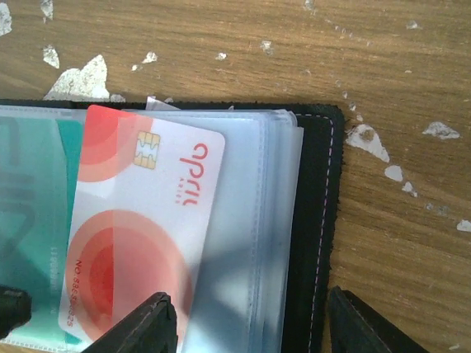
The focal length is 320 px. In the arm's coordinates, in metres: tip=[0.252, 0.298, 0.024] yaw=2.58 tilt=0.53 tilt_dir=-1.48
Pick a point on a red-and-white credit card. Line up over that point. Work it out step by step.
Red-and-white credit card: pixel (138, 232)
Where the gripper would land: (252, 310)
Error right in the image ≈ -0.039 m
Error up in the image ≈ 0.022 m
Image right, in the arm's axes = (cos(yaw), sin(yaw)) = (cos(2.58), sin(2.58)) = (-0.846, 0.533)
Image up, in the arm's axes = (-sin(yaw), cos(yaw)) = (-0.533, -0.846)
Move = error right × image right + error up × image up = -0.039 × (-0.846, 0.533) + 0.022 × (-0.533, -0.846) = (0.021, -0.039) m
Target = tip + move = (0.252, 0.298) + (0.021, -0.039) = (0.273, 0.259) m
Distance to move = √(0.021² + (-0.039)²) = 0.044 m
Lined up already (within 0.02 m)? 0.044 ≥ 0.02, so no
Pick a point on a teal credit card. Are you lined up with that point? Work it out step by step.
Teal credit card: pixel (27, 214)
Where the gripper would land: (252, 310)
Error right in the image ≈ -0.090 m
Error up in the image ≈ 0.026 m
Image right, in the arm's axes = (cos(yaw), sin(yaw)) = (cos(2.58), sin(2.58)) = (-0.846, 0.533)
Image up, in the arm's axes = (-sin(yaw), cos(yaw)) = (-0.533, -0.846)
Move = error right × image right + error up × image up = -0.090 × (-0.846, 0.533) + 0.026 × (-0.533, -0.846) = (0.062, -0.070) m
Target = tip + move = (0.252, 0.298) + (0.062, -0.070) = (0.314, 0.228) m
Distance to move = √(0.062² + (-0.070)²) = 0.094 m
Lined up (within 0.02 m)? 0.094 ≥ 0.02, so no
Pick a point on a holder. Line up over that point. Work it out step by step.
Holder: pixel (233, 181)
Where the gripper would land: (252, 310)
Error right in the image ≈ -0.005 m
Error up in the image ≈ 0.037 m
Image right, in the arm's axes = (cos(yaw), sin(yaw)) = (cos(2.58), sin(2.58)) = (-0.846, 0.533)
Image up, in the arm's axes = (-sin(yaw), cos(yaw)) = (-0.533, -0.846)
Move = error right × image right + error up × image up = -0.005 × (-0.846, 0.533) + 0.037 × (-0.533, -0.846) = (-0.015, -0.034) m
Target = tip + move = (0.252, 0.298) + (-0.015, -0.034) = (0.237, 0.264) m
Distance to move = √((-0.015)² + (-0.034)²) = 0.037 m
Lined up already (within 0.02 m)? 0.037 ≥ 0.02, so no
